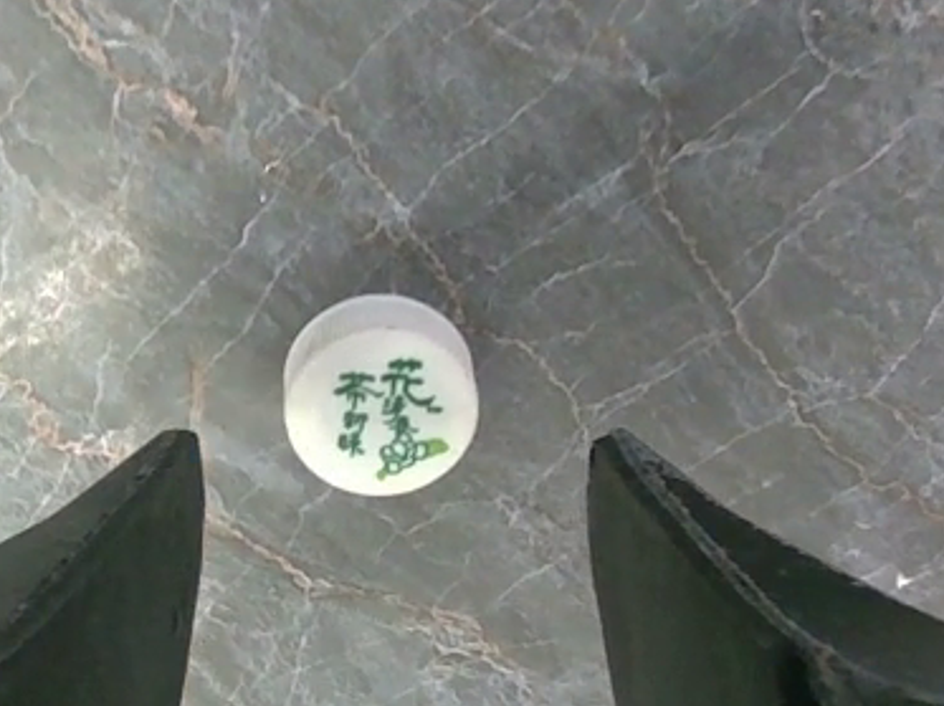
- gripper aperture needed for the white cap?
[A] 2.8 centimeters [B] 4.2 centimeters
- A
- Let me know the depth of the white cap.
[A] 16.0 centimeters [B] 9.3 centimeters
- A
